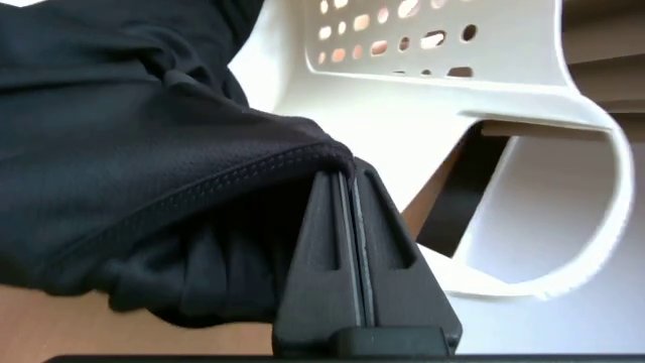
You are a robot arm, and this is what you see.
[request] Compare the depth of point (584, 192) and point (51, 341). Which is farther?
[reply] point (584, 192)
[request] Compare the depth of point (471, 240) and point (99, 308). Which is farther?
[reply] point (471, 240)
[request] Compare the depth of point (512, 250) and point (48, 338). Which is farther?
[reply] point (512, 250)
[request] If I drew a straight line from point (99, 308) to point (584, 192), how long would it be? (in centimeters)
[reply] about 68.3 cm
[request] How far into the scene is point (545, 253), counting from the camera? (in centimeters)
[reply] about 48.4 cm
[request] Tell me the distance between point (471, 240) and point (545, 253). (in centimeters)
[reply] about 11.3 cm
